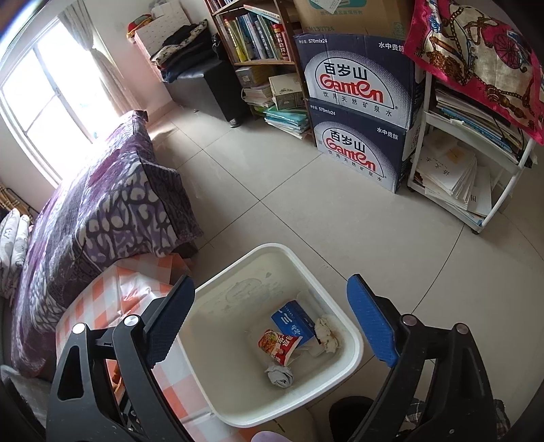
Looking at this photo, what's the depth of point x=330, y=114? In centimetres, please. Maybe 58.3 centimetres.
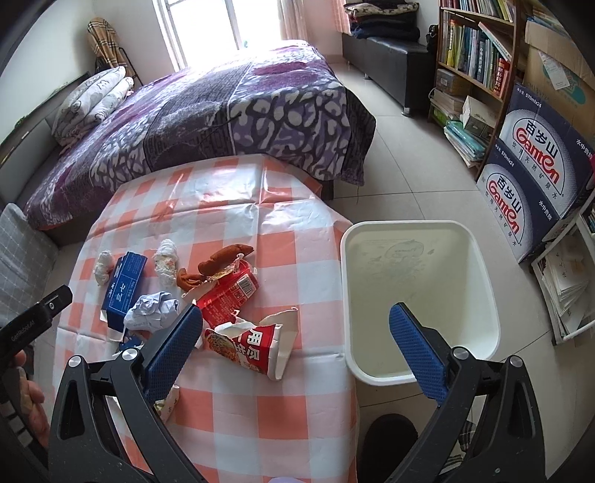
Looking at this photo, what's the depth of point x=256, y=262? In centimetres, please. Maybe 31.1 centimetres.
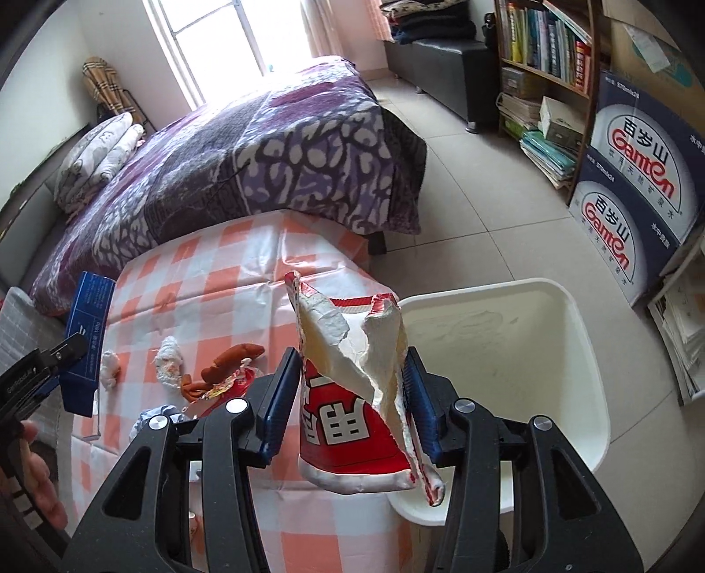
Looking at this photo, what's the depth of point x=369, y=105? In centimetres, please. Maybe 42.6 centimetres.
